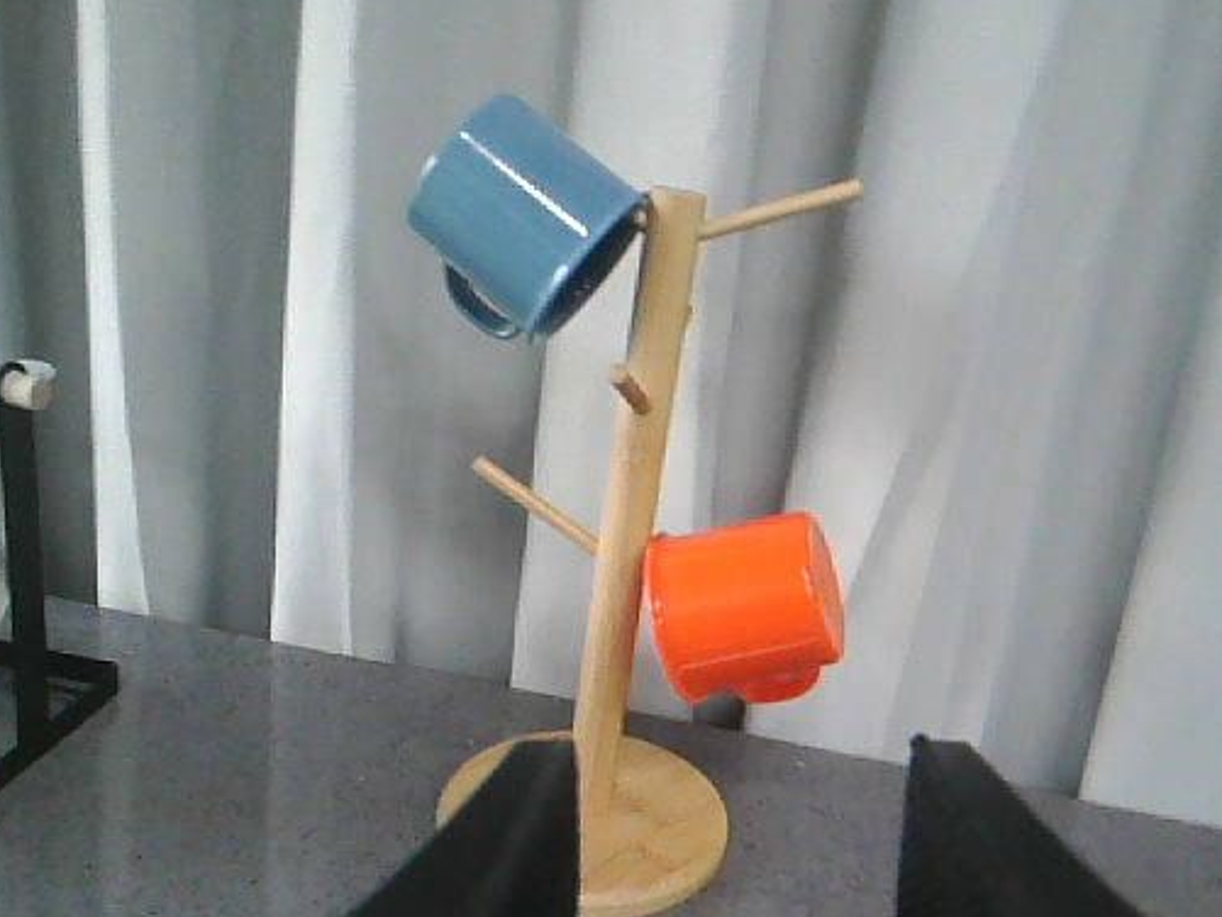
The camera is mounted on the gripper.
In this photo, of the orange mug at (742, 601) and the wooden mug tree at (684, 820), the one closer to the camera is the orange mug.
A gripper closing on the cup at (528, 218) needs an opening of about eight centimetres.
In this image, the depth of the cup at (528, 218) is roughly forty-five centimetres.
